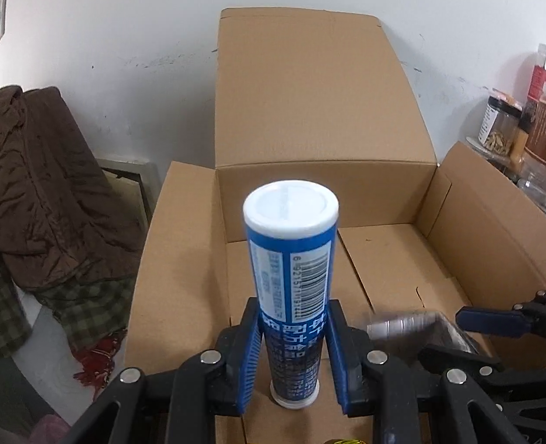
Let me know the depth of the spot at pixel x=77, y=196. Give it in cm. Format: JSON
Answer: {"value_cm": 50.3}
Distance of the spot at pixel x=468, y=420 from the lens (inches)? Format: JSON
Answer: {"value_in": 1.5}
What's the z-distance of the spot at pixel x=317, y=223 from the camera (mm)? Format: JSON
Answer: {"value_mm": 69}
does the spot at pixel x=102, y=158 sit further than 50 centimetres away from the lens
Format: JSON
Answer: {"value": true}
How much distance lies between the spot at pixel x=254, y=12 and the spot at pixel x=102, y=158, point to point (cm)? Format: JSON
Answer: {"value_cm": 67.1}
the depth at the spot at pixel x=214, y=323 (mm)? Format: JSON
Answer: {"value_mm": 116}
